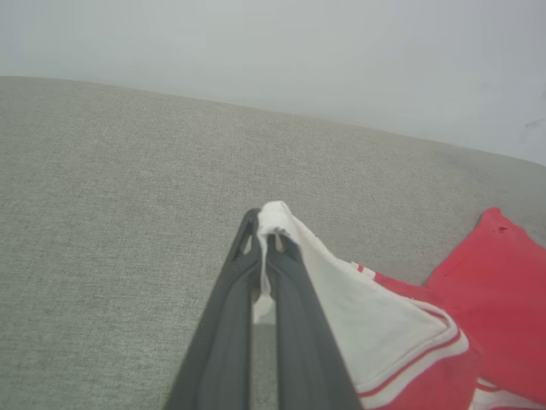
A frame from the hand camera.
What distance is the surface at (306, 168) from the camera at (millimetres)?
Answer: 325
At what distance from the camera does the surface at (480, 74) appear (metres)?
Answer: 0.581
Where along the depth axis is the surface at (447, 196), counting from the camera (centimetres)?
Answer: 34.4
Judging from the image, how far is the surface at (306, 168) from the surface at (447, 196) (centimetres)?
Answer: 18.3
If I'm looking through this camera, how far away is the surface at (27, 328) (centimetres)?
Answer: 16.6
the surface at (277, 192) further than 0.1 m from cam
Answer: yes
